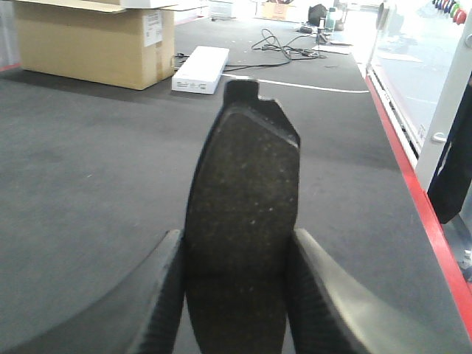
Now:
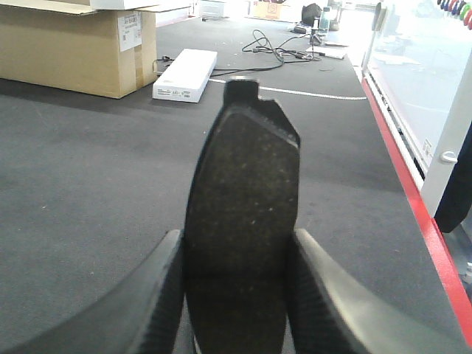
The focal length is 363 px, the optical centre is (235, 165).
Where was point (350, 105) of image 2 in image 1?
[354, 97]
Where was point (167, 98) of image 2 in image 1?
[185, 90]
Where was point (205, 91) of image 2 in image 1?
[219, 85]
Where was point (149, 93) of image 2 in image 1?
[168, 85]
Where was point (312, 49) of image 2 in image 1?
[318, 47]
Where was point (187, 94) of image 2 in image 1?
[203, 86]
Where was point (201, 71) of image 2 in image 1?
[215, 67]
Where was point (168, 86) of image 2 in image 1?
[186, 79]
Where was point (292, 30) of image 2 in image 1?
[298, 30]
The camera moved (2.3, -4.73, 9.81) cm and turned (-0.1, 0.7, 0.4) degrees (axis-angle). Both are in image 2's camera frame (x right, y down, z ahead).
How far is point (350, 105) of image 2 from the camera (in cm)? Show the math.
Same point in image 1: (354, 97)
Lens distortion: small
With the camera's turn undone = (354, 97) rotated by (0.1, -0.7, -0.4) degrees = (349, 96)
Disparity in y = 96 - 105 = -9 px, too small to triangulate
Depth ~ 121.1 cm
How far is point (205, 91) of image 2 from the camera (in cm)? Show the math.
Same point in image 1: (219, 85)
Lens distortion: small
With the camera's turn undone = (219, 85) rotated by (0.1, -0.7, -0.4) degrees = (214, 84)
Disparity in x = 214 - 205 = 9 px, too small to triangulate
Depth ~ 122.1 cm
